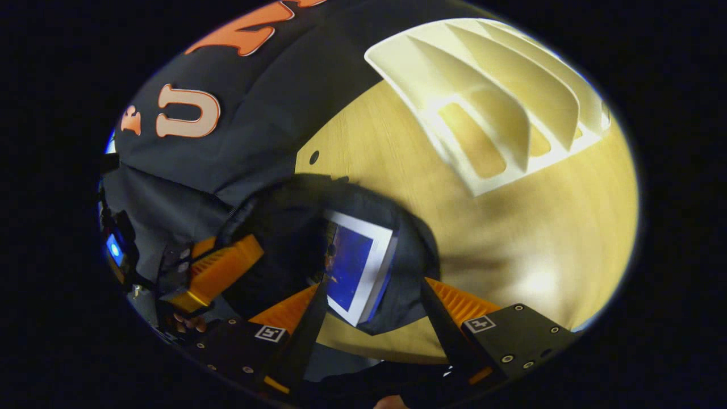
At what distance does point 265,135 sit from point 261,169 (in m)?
0.24

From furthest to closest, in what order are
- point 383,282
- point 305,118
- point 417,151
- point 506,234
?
point 305,118 → point 417,151 → point 383,282 → point 506,234

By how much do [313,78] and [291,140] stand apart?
0.977 feet

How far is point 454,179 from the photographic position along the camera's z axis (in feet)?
0.81

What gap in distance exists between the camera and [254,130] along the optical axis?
1.585ft

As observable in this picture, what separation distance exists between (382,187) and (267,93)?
442 mm

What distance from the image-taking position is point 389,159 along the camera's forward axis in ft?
1.12

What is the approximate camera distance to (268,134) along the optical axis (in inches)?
20.79

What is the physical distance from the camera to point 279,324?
79 millimetres

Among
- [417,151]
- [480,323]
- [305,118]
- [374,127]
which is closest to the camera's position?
[480,323]

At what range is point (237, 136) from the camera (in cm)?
47.1

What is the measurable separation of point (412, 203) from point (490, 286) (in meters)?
0.19

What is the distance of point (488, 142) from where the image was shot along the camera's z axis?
8.30 inches

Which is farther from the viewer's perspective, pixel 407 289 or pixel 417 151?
pixel 417 151

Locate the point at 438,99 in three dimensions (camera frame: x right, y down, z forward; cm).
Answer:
(13.5, -22.8, 25.5)

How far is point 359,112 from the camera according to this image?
1.458 feet

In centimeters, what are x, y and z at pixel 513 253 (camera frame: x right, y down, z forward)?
(19.8, 6.6, 17.3)

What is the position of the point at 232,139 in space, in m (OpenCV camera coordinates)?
(-0.468, -0.281, 0.475)

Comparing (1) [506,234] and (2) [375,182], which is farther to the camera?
(2) [375,182]

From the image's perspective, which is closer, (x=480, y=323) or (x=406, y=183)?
(x=480, y=323)

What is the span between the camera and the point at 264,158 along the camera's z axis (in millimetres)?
645

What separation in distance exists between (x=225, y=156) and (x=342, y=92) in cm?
52.3

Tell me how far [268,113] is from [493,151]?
58.8 centimetres
